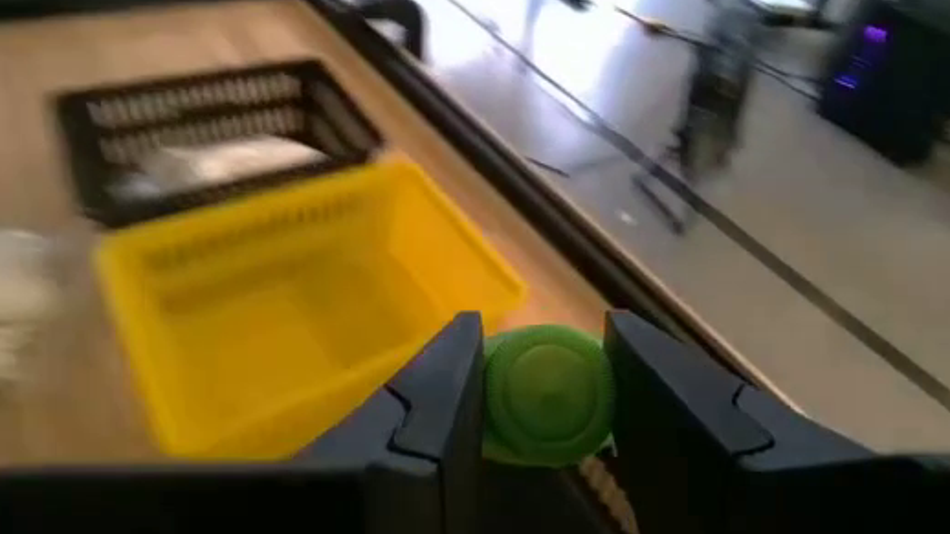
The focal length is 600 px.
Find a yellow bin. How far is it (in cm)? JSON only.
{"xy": [285, 290], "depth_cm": 31.1}
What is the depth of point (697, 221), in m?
1.822
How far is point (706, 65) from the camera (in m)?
1.672
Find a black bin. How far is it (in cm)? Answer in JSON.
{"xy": [281, 100], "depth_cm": 39.6}
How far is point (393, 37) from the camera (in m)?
0.538
